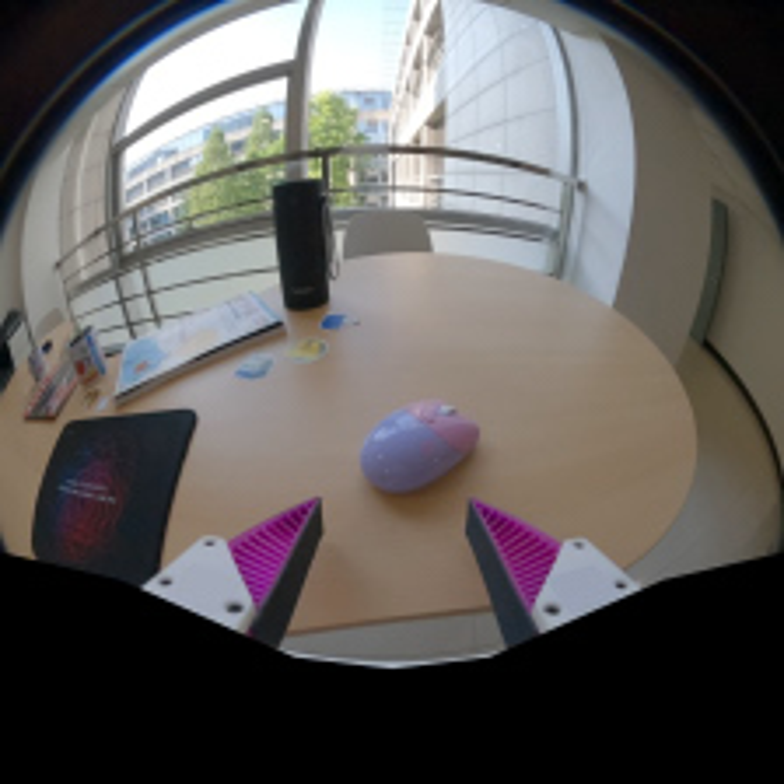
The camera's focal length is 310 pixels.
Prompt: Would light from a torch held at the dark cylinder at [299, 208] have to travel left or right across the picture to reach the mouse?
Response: Right

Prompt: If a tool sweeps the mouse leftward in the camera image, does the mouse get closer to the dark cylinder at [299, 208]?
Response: Yes

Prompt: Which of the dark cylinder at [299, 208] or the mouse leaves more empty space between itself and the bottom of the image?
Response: The dark cylinder

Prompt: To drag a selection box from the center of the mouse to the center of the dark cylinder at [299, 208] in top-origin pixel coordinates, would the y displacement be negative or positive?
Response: Negative

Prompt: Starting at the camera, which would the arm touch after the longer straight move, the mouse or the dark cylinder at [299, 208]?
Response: The dark cylinder

